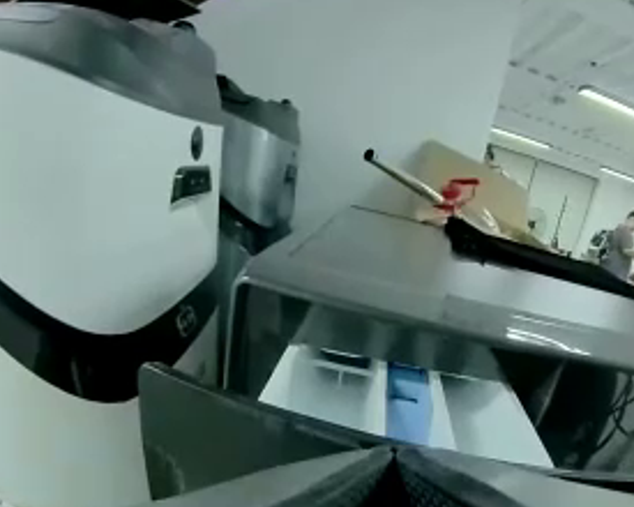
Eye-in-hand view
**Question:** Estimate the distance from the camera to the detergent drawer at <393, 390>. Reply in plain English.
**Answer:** It's about 20.7 centimetres away.

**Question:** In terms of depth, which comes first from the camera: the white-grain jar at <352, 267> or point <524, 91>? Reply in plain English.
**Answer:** I don't see any white-grain jar in this image.

